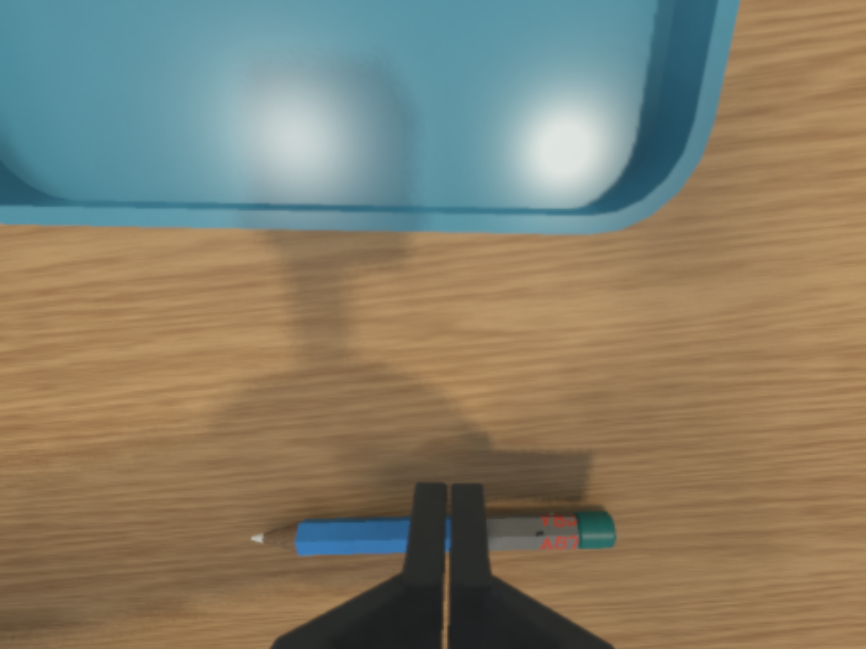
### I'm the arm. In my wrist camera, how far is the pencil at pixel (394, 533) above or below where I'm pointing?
down: 2.4 cm

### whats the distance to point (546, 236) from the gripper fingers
7.3 cm

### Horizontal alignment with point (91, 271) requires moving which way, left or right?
left

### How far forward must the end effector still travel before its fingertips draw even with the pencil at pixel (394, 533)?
2.1 cm

